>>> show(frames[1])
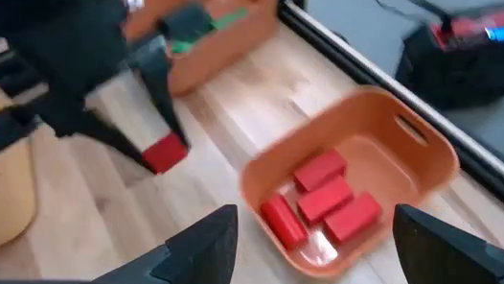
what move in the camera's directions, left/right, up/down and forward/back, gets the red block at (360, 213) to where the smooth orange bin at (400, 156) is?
6.3 cm to the right, 6.5 cm up, 4.9 cm forward
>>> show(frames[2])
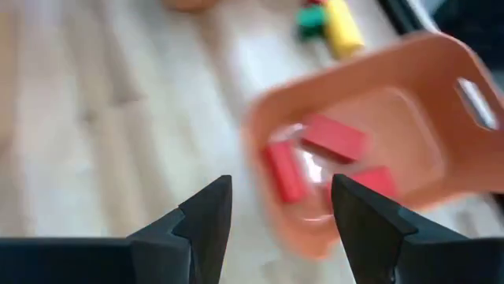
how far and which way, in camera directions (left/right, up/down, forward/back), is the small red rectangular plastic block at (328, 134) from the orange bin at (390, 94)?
7.8 cm to the left, 4.6 cm down, 2.8 cm back
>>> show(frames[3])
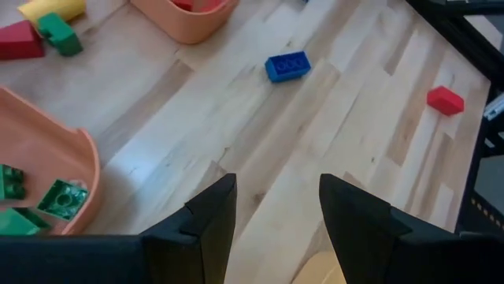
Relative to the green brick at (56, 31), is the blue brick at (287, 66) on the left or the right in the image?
right
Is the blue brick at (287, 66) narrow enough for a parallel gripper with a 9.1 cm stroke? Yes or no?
yes
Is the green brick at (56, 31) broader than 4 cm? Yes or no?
no
